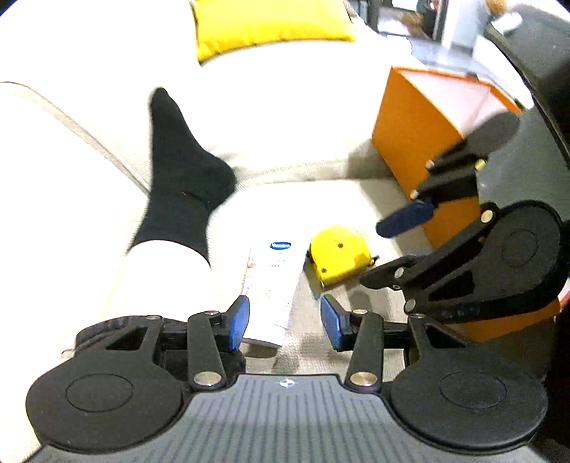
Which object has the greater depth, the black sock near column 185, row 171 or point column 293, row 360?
the black sock near column 185, row 171
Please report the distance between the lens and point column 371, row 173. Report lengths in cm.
31.9 centimetres
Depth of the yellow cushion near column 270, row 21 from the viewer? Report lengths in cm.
51.6 centimetres
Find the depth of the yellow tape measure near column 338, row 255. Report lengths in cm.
23.4 centimetres
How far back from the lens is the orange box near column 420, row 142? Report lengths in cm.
23.2 centimetres
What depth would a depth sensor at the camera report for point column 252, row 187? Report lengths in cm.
31.9 centimetres
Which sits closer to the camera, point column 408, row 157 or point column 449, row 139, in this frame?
point column 449, row 139
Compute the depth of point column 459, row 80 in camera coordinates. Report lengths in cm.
25.3 centimetres
